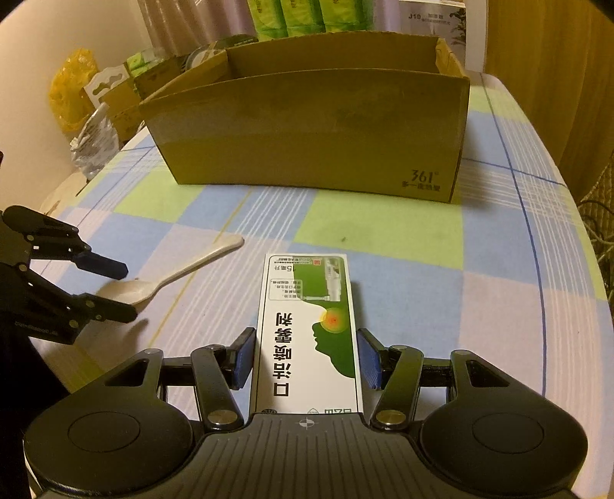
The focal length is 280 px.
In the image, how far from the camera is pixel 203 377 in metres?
0.076

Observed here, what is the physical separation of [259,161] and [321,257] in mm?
164

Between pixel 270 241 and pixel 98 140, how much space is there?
1.241 metres

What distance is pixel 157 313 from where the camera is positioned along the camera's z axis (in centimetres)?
22.4

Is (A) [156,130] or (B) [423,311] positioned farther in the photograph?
(A) [156,130]

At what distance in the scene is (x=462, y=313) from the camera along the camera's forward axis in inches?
7.24

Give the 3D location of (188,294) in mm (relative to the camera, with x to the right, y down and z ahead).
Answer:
(-101, 25, 232)

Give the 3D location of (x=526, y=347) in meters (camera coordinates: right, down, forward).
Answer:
(0.158, 0.059, 0.156)

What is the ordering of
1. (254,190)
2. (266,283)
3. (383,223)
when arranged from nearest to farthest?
(266,283)
(383,223)
(254,190)

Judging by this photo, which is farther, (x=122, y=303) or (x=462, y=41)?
(x=462, y=41)

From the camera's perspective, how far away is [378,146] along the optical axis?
0.227 meters

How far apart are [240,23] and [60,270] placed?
5.330 feet

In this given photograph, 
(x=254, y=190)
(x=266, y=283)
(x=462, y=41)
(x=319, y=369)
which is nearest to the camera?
(x=319, y=369)

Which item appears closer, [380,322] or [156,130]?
[380,322]

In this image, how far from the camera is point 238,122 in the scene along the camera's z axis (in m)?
0.245

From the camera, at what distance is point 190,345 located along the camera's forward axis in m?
0.201

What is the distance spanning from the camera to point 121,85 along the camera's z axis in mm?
879

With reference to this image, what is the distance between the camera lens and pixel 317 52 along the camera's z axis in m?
0.334

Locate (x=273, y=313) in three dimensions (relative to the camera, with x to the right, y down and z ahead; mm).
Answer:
(-16, 24, 139)

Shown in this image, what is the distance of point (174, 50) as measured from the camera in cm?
141.4

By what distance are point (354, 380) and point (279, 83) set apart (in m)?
0.220

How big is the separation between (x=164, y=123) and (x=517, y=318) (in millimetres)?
387

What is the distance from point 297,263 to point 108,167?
53.7cm
